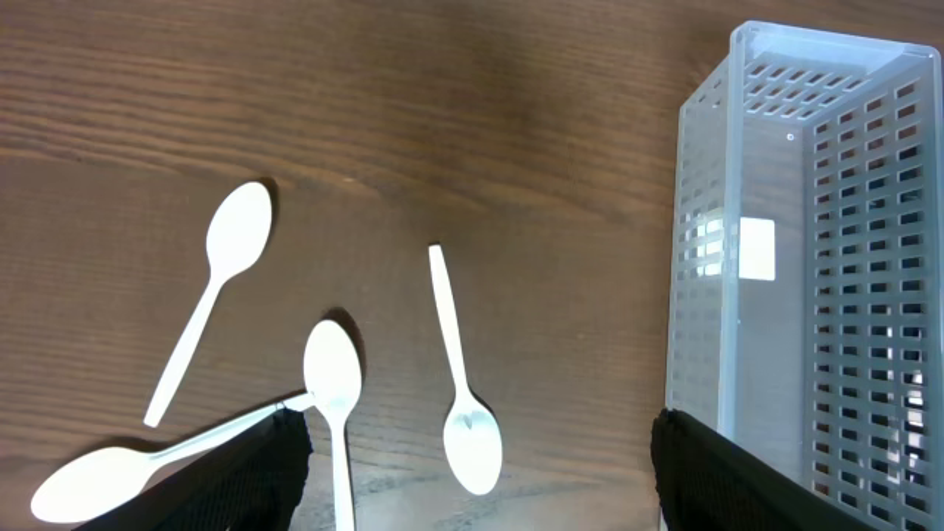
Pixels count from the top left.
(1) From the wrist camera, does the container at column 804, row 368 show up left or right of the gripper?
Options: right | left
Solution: right
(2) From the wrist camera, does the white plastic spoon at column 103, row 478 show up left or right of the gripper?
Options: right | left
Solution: left
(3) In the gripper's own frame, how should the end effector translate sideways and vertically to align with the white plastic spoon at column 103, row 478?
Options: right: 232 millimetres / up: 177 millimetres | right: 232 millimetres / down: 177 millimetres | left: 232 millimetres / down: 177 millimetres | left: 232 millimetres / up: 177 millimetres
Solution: left: 232 millimetres / down: 177 millimetres
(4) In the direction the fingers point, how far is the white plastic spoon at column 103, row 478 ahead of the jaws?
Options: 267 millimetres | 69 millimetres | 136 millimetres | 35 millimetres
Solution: 136 millimetres
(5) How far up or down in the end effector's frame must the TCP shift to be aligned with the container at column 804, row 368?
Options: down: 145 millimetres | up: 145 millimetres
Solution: down: 145 millimetres
